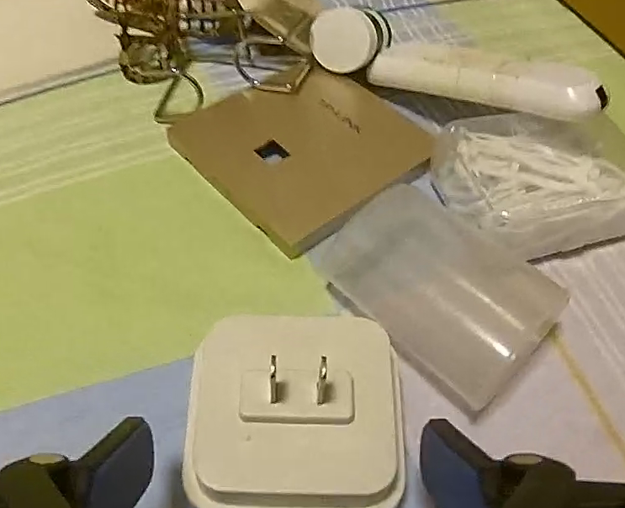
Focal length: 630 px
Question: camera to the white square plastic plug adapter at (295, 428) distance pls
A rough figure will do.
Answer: 0.16 m from the camera.

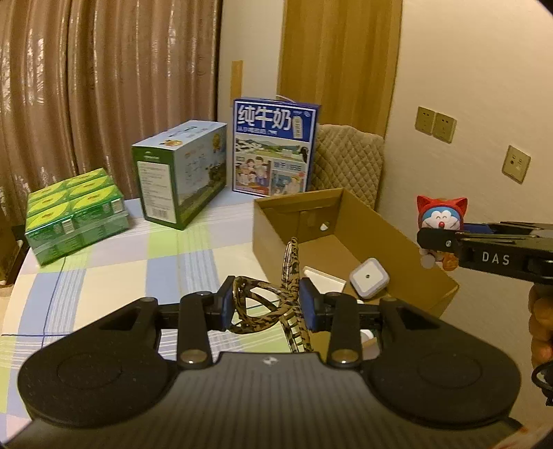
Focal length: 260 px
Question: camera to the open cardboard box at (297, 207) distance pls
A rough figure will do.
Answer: 0.53 m from the camera.

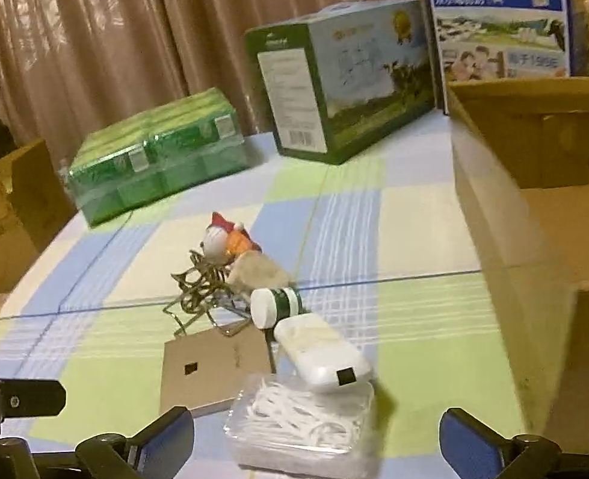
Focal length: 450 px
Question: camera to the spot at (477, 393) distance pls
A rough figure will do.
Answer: 0.26 m from the camera.

